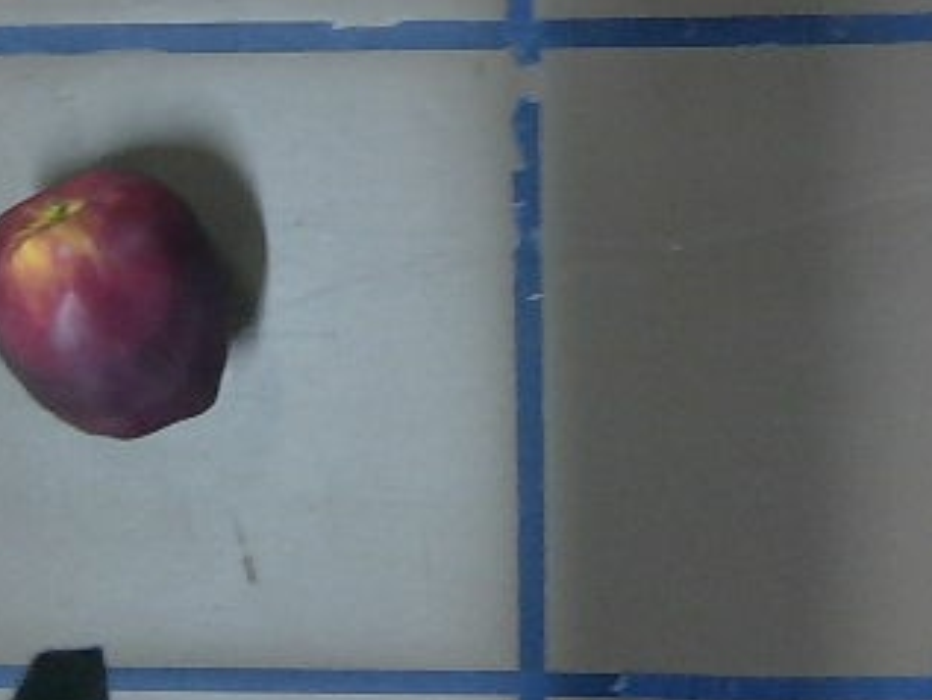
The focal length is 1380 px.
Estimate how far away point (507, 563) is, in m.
0.504
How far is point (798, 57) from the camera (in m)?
0.456
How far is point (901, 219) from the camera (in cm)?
47.1
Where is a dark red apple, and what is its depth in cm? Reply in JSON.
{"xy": [98, 280], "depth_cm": 42.6}
